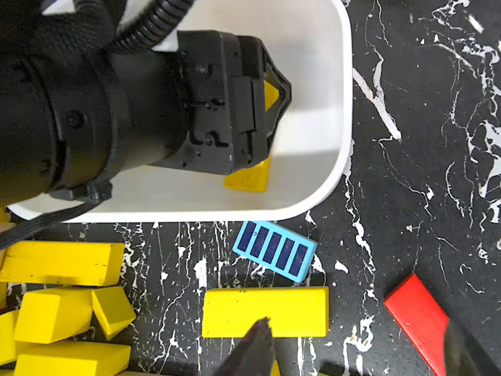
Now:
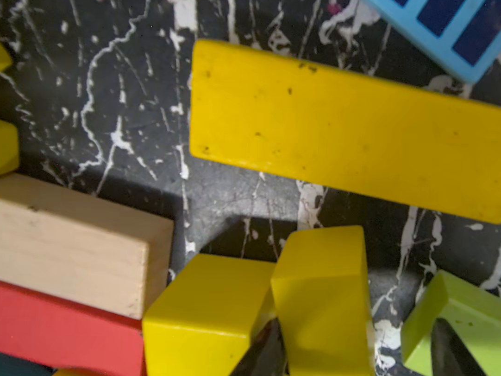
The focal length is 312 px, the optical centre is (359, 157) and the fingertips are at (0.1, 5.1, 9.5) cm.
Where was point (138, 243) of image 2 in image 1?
out of view
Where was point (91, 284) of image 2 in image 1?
out of view
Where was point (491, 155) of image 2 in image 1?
[311, 306]
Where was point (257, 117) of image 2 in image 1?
[226, 314]
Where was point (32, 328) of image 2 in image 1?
out of view
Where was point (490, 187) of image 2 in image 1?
[315, 320]
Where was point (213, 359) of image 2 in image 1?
out of view
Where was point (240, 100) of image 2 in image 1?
[220, 310]
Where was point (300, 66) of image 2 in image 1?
[240, 291]
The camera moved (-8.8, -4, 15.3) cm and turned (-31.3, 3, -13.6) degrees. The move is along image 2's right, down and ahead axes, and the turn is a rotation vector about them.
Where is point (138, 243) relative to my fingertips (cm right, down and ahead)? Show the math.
Match in image 1: out of view, so can't triangulate
Estimated depth: about 9.5 cm
Right of the camera: about -6.7 cm
Down from the camera: about 2.4 cm
Offset = (right, down, depth) - fingertips = (-6.7, 2.4, 9.5) - (0.1, 5.1, 9.5) = (-6.8, -2.7, 0.0) cm
Between the fingers? no
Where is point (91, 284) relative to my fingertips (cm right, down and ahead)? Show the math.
Match in image 1: out of view, so can't triangulate
Estimated depth: about 10.0 cm
Right of the camera: about -8.6 cm
Down from the camera: about 3.8 cm
Offset = (right, down, depth) - fingertips = (-8.6, 3.8, 10.0) - (0.1, 5.1, 9.5) = (-8.7, -1.3, 0.5) cm
Between the fingers? no
